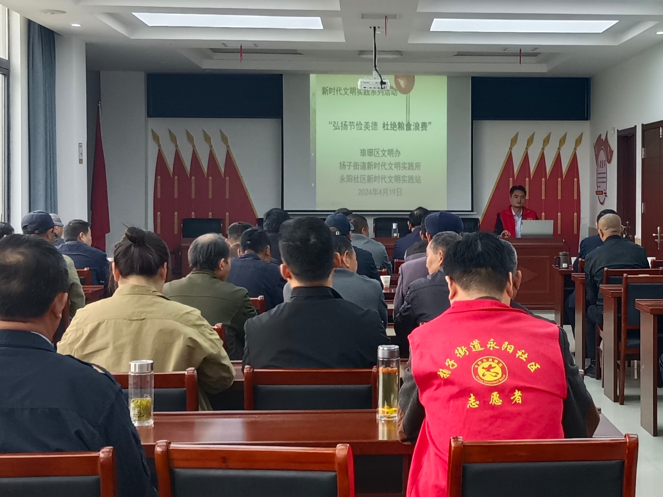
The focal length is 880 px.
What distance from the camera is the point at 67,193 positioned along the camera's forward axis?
9.40 metres

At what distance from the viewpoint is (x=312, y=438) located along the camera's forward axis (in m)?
2.18

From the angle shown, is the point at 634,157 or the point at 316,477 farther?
the point at 634,157

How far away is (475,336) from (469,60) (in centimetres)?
927

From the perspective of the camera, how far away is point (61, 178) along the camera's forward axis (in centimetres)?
933

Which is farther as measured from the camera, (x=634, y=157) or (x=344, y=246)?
(x=634, y=157)

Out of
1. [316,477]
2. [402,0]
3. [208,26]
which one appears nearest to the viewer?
[316,477]

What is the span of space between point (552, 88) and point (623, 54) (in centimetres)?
200

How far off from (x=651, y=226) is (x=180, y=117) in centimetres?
615

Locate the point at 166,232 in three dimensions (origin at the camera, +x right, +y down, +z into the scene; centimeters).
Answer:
(-224, -22, 1198)

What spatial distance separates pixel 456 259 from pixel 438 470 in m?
0.50

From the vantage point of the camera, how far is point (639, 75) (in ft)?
32.7

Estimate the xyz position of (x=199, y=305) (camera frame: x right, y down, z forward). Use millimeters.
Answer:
(-553, 240, 3698)

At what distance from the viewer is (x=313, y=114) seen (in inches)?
452

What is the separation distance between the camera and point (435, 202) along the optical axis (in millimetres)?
11596

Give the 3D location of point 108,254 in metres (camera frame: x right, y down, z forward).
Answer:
(-3.04, 0.08, 12.07)

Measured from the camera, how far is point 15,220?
8.44m

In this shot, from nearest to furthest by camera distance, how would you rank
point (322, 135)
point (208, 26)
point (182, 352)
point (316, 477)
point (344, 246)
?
point (316, 477) → point (182, 352) → point (344, 246) → point (208, 26) → point (322, 135)

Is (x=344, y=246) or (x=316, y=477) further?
(x=344, y=246)

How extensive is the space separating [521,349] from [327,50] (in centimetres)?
885

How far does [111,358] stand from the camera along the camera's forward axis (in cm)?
281

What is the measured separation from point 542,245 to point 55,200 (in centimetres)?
526

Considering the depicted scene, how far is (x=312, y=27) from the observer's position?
8.96 m
